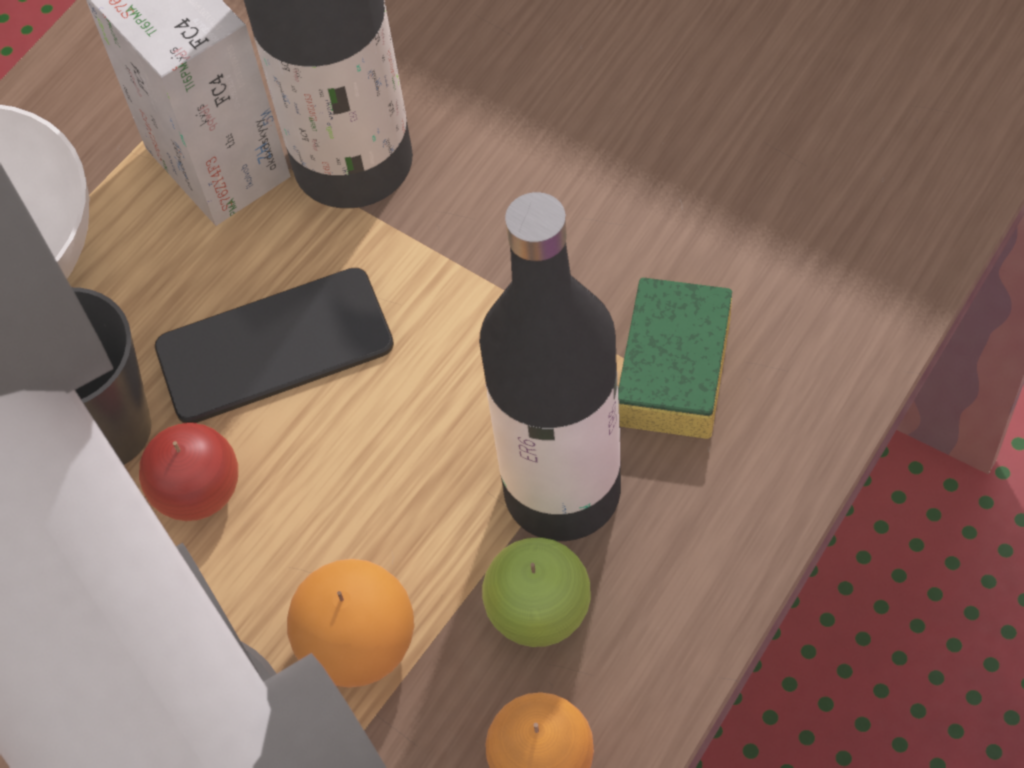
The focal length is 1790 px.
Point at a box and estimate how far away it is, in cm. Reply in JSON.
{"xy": [195, 97], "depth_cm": 116.7}
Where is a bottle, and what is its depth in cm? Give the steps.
Pixel: (551, 383)
Opposite edges: (483, 369), (616, 363)
Span in pixels = √((616 - 483)² + (369 - 363)²) = 133 px
Real span ≈ 7.4 cm
Depth = focal length × real span / span in pixels = 1790 × 7.4 / 133 = 99.6 cm
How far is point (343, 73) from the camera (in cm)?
115.2
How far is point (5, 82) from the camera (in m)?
1.357
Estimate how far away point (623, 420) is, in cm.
116.1
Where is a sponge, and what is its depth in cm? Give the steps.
Pixel: (674, 357)
Opposite edges: (661, 431), (685, 283)
Span in pixels = √((685 - 661)² + (431 - 283)²) = 150 px
Real span ≈ 10.0 cm
Depth = focal length × real span / span in pixels = 1790 × 10.0 / 150 = 119.3 cm
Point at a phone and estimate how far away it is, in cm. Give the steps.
Pixel: (273, 345)
Opposite edges: (166, 383), (380, 306)
Span in pixels = √((380 - 166)² + (383 - 306)²) = 227 px
Real span ≈ 15.4 cm
Depth = focal length × real span / span in pixels = 1790 × 15.4 / 227 = 121.4 cm
